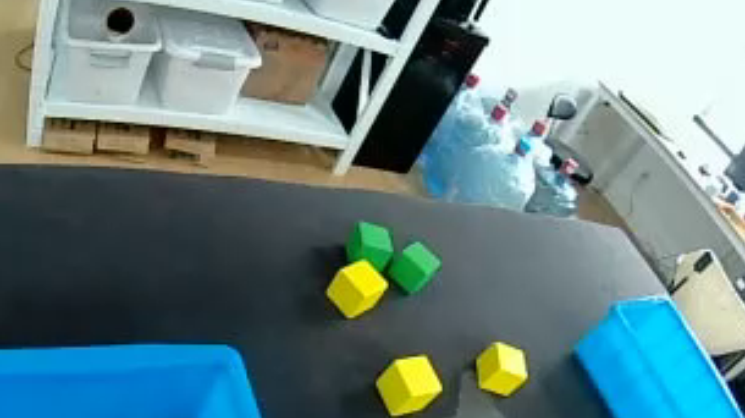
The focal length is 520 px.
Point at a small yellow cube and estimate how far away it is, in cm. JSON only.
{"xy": [409, 387], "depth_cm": 34.1}
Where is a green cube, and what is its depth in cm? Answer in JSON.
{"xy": [414, 270], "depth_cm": 43.9}
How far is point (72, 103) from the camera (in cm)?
133.0
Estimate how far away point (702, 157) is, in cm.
229.2
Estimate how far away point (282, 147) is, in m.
1.84
